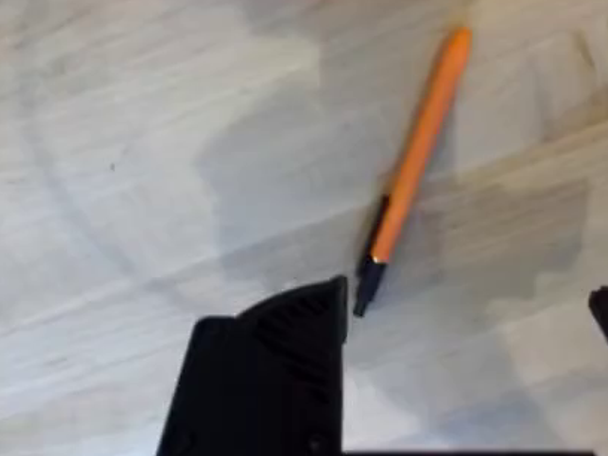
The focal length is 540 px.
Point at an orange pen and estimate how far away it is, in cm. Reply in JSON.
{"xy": [453, 55], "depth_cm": 24.2}
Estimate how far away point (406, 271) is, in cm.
28.4
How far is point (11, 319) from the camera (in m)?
0.275
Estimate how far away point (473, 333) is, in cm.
30.1
